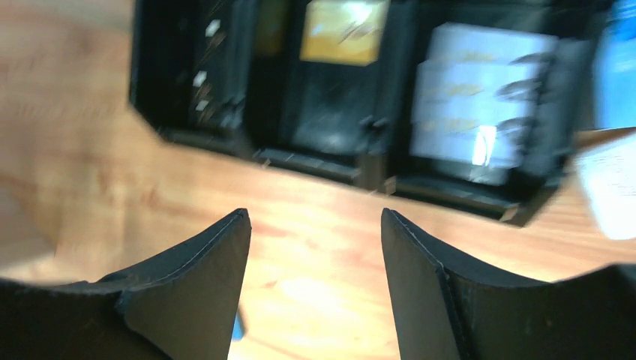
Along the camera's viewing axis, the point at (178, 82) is 35 centimeters out.
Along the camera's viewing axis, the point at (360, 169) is 25 centimeters out.
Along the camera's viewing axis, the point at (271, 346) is 38 centimeters out.
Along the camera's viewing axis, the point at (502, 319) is 5 centimeters out.
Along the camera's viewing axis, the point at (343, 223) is 33 centimeters out.
